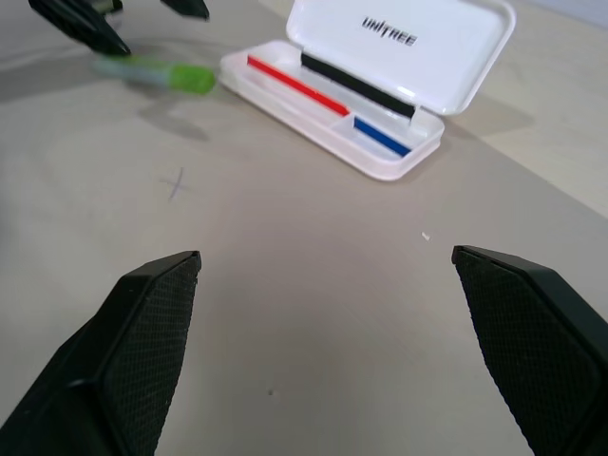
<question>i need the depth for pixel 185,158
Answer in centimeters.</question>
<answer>It's 27.1 centimeters away.</answer>
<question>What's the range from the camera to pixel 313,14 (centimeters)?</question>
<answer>I'd estimate 32.4 centimeters.</answer>
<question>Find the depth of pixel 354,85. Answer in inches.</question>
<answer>Roughly 12.4 inches from the viewpoint.</answer>
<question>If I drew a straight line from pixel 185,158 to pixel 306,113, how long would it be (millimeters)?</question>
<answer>105 millimeters</answer>
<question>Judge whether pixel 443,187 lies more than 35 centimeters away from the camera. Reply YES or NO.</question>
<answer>NO</answer>
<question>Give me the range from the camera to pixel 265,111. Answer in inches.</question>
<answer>I'd say 12.4 inches.</answer>
